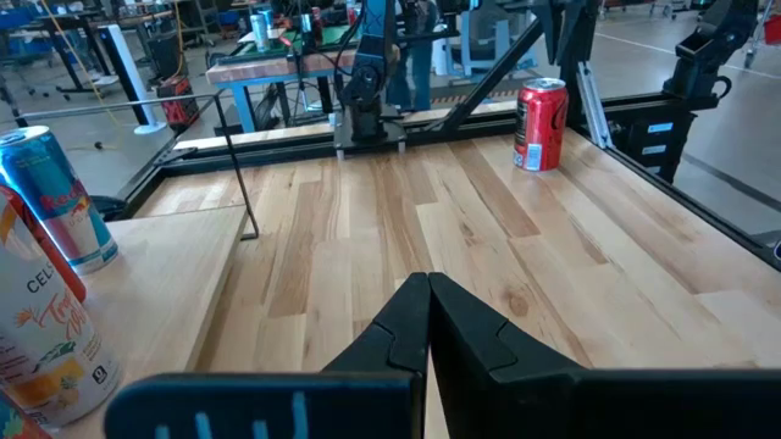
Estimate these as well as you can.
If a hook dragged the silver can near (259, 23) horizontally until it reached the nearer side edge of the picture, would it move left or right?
left
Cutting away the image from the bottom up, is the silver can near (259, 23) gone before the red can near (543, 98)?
no
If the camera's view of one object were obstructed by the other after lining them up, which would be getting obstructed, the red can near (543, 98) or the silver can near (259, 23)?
the silver can
